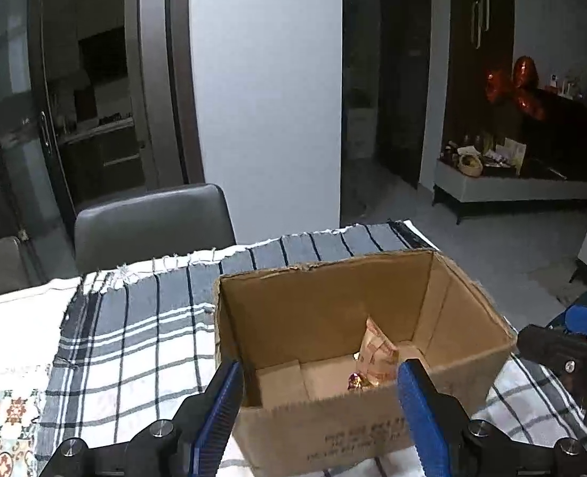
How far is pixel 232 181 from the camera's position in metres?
1.376

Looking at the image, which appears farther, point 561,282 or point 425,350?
point 561,282

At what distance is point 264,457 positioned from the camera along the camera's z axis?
8.51 inches

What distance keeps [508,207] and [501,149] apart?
1.925 feet

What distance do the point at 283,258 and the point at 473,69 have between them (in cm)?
235.8

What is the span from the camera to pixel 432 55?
2.173 m

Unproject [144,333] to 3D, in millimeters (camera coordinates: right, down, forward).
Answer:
(-229, 137, 449)

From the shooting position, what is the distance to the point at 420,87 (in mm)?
2458

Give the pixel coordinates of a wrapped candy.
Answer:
(357, 380)

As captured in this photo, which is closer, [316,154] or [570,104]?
[316,154]

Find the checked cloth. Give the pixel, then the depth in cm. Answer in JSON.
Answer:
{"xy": [137, 346], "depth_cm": 42.6}

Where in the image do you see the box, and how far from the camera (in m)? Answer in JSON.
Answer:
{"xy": [463, 303], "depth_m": 0.287}

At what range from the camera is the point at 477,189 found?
2.075m

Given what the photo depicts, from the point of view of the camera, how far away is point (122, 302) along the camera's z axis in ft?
1.686

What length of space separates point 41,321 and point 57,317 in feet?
0.145

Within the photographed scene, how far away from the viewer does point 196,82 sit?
1139 mm

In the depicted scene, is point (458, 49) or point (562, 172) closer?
point (458, 49)

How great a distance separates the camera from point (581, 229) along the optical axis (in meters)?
2.170

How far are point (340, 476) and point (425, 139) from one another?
108.24 inches

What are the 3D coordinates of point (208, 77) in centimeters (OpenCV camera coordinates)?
(-33.6, -63.1, 113.9)
